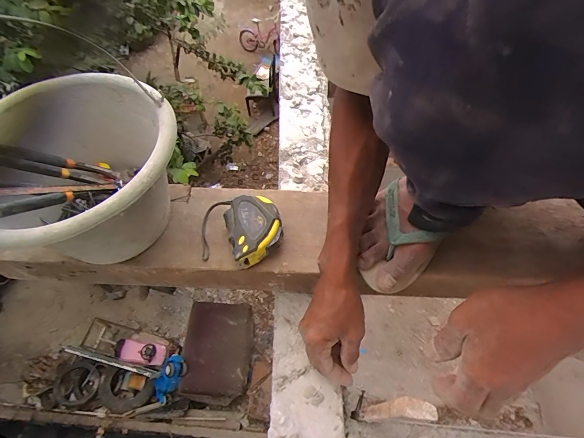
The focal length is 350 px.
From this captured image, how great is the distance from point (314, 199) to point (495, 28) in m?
0.439

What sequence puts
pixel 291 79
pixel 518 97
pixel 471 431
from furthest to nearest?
pixel 291 79 → pixel 471 431 → pixel 518 97

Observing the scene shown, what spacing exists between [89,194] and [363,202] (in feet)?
1.194

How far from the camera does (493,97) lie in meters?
0.111

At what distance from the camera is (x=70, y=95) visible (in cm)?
44.2

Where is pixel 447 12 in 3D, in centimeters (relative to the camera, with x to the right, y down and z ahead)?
(5.0, -6.6, 11.4)

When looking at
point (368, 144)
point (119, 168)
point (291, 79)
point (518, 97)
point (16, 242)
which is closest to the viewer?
point (518, 97)

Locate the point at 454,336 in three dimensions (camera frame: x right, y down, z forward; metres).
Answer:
(0.142, 0.103, 0.311)

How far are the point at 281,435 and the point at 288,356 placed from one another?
3.82 inches

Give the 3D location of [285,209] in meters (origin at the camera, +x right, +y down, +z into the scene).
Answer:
(-0.010, -0.014, 0.526)

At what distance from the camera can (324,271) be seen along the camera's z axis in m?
0.445

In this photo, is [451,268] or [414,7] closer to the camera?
[414,7]

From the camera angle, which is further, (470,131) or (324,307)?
(324,307)

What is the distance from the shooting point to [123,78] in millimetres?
449

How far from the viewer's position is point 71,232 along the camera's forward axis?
33.2 cm

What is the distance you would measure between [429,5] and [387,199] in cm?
38.5

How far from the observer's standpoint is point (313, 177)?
0.662 meters

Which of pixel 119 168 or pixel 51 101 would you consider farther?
pixel 119 168

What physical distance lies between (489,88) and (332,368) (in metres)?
0.408

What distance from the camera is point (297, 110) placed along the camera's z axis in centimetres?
75.8

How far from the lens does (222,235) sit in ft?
1.688

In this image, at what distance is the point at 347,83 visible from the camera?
362mm

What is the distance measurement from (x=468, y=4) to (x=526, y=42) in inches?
0.86
